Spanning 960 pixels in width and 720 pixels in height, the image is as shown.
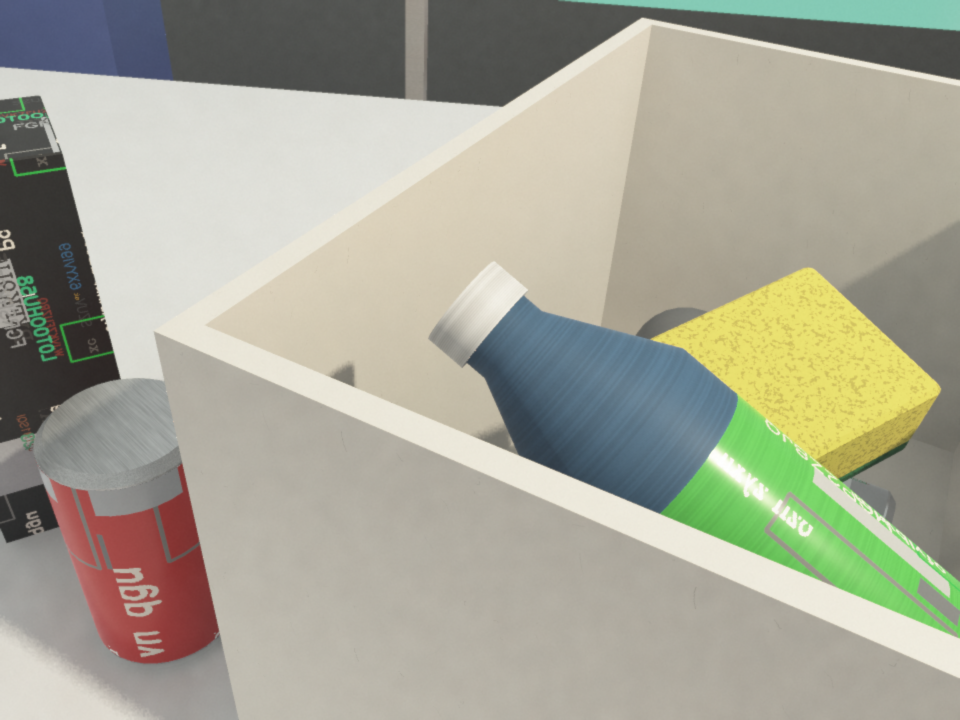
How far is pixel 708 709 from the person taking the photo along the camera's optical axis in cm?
19.7

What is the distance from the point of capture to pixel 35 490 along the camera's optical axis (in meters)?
0.433

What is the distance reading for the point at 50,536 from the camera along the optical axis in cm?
44.9

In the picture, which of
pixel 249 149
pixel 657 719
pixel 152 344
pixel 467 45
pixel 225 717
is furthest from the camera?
pixel 467 45

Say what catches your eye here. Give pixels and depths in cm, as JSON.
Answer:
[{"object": "can", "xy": [129, 519], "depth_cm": 33.1}]

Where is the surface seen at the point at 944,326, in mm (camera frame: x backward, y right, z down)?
(-497, 272, -20)

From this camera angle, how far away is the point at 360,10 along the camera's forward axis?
4.127m

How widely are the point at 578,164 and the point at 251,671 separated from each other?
29.8 cm

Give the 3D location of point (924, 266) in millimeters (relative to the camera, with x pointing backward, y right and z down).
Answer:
(-485, 254, -53)

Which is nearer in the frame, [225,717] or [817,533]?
[817,533]

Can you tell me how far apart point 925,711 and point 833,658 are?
19 millimetres

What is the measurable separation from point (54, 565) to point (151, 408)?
144 mm

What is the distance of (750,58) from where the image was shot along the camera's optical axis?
0.473 m

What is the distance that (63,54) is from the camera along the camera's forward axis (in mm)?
2227

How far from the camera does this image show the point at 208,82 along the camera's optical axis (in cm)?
324.9

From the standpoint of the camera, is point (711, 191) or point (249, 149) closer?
point (711, 191)

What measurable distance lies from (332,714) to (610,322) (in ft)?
1.237

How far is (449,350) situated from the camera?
0.243m
